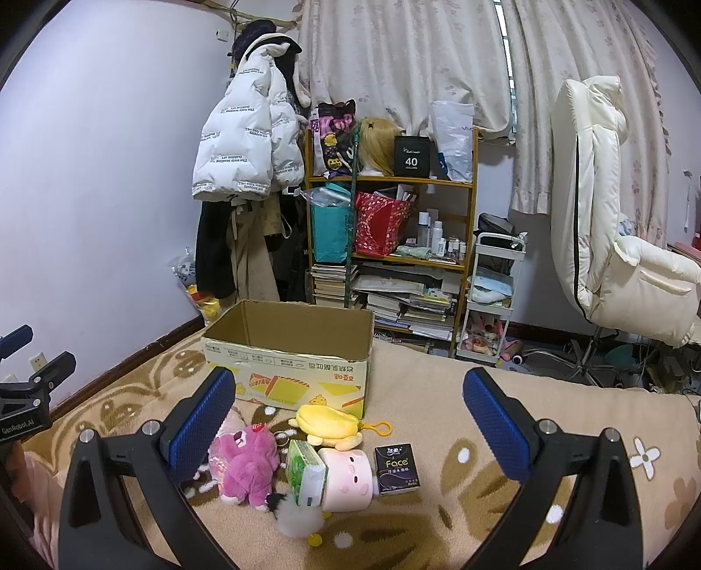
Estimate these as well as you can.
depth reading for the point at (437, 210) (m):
1.11
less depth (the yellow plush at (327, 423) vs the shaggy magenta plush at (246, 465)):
shaggy magenta plush
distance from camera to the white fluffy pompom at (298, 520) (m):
0.20
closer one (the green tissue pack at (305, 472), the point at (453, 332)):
green tissue pack at (305, 472)
